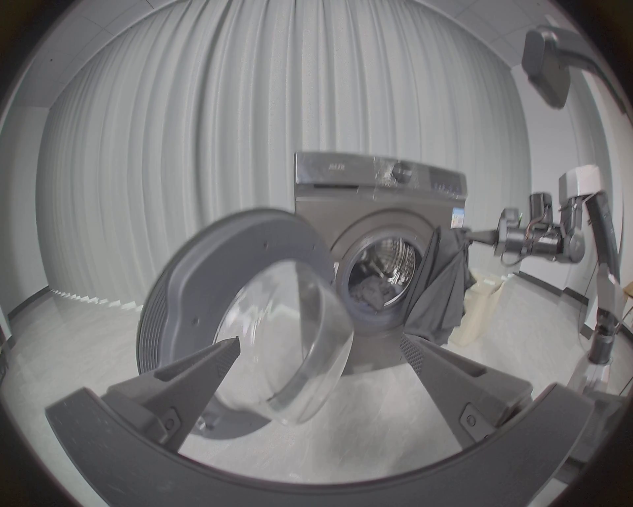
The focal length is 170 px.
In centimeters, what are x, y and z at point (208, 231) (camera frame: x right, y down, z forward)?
(-12.0, -2.4, 17.2)

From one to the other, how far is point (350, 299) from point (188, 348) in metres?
0.469

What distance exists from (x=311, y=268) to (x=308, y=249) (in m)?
0.043

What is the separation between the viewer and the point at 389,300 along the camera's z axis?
2.233 ft

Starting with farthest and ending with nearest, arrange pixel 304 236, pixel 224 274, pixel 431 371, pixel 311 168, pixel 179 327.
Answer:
pixel 311 168 > pixel 304 236 > pixel 224 274 > pixel 179 327 > pixel 431 371

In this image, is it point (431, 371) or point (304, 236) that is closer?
point (431, 371)

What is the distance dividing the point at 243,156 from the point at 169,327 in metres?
0.958

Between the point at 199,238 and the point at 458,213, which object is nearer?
the point at 199,238

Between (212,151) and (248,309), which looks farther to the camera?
(212,151)

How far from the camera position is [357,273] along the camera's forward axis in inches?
33.19

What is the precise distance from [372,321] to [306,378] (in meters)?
0.318

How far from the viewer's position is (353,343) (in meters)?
0.589

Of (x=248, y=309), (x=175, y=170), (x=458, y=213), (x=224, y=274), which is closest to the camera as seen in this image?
(x=224, y=274)

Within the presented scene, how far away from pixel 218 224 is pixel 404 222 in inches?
19.43

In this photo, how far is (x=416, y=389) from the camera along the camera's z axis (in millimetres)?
545

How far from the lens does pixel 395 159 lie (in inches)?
16.60

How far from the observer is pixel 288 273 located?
283 millimetres

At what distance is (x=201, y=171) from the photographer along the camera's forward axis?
803mm

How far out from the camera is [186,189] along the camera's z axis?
0.796 m

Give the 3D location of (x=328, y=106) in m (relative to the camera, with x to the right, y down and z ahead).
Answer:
(0.066, -0.826, 0.781)

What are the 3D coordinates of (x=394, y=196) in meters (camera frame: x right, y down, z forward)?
(0.221, -0.160, 0.447)

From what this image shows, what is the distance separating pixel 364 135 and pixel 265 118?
0.568 metres

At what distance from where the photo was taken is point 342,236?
0.480 m
